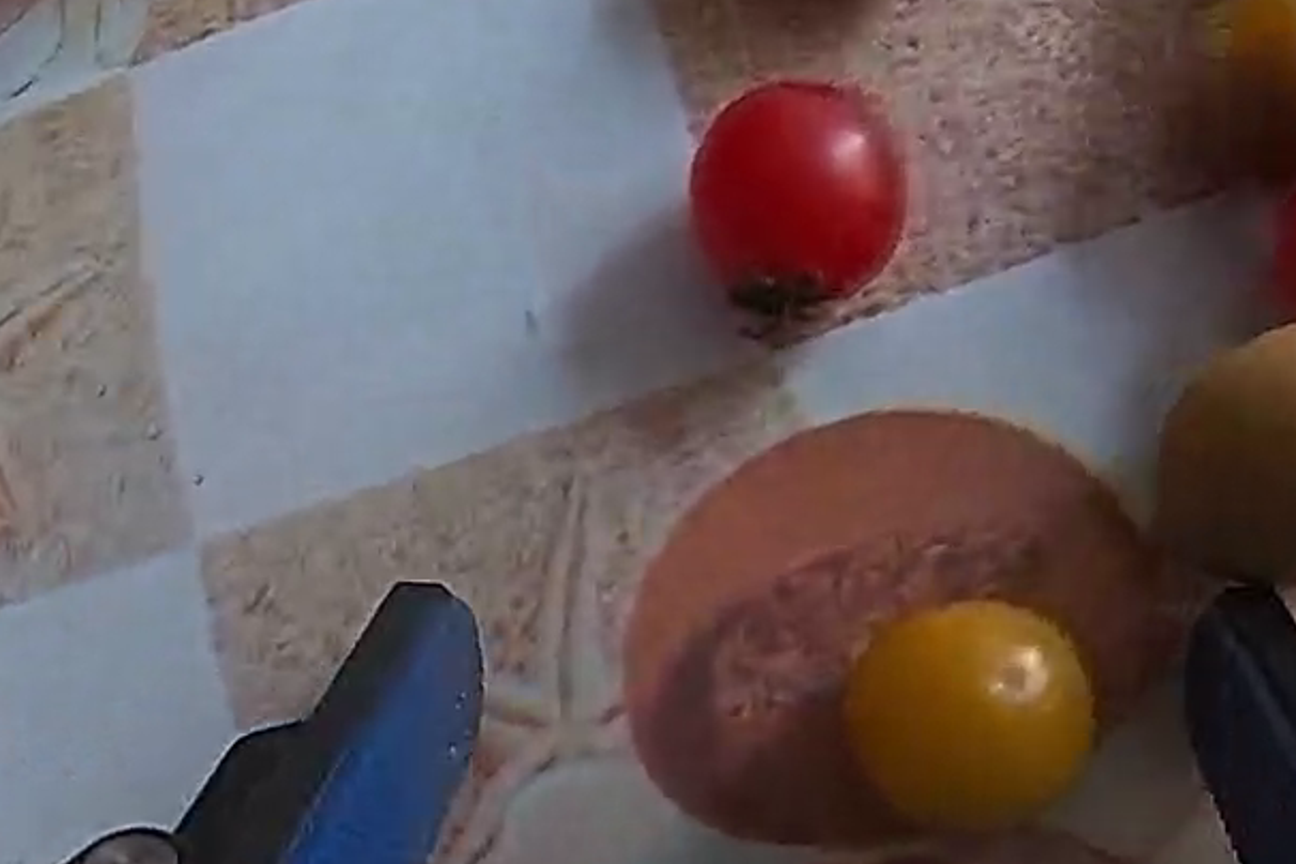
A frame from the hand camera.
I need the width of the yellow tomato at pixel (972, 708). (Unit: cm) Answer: I'd estimate 2 centimetres.
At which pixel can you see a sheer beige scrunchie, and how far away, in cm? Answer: I can't find the sheer beige scrunchie in this picture.
